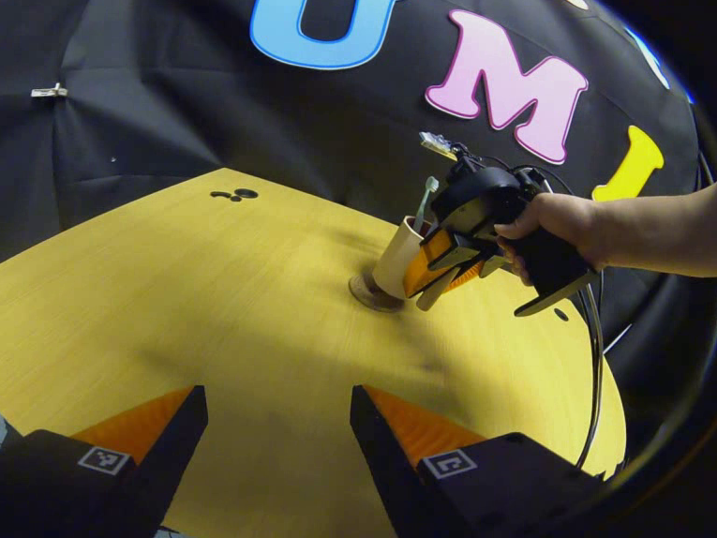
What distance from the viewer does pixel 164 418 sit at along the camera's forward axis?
0.306 feet

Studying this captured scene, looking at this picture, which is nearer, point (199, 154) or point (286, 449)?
point (286, 449)

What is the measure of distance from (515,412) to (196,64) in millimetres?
915

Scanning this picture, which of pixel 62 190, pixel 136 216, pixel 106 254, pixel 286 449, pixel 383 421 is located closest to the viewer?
pixel 383 421

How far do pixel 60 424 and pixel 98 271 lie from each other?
0.692 feet

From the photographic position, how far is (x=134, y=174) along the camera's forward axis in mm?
541

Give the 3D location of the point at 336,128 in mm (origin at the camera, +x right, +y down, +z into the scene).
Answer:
(-33, -337, 577)

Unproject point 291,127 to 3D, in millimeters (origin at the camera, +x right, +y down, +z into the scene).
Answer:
(-132, -355, 580)

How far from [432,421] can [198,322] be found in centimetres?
24.1

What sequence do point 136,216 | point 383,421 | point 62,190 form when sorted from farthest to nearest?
point 62,190, point 136,216, point 383,421

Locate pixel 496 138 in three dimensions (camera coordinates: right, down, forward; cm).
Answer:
(31.6, -30.5, 54.5)

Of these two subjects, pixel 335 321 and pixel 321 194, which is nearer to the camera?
pixel 335 321

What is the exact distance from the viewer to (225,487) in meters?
0.140

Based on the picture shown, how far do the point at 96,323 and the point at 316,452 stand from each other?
23.8cm

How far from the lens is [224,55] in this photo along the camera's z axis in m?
0.446

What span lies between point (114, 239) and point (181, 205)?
0.542ft

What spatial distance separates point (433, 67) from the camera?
46.1cm

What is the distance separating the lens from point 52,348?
0.149 m

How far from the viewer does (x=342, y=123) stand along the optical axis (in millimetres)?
566

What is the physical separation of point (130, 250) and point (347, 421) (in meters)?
0.339

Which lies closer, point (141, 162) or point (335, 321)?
point (335, 321)

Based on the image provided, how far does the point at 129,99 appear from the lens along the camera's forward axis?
436 mm

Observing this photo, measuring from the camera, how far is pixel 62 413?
113mm
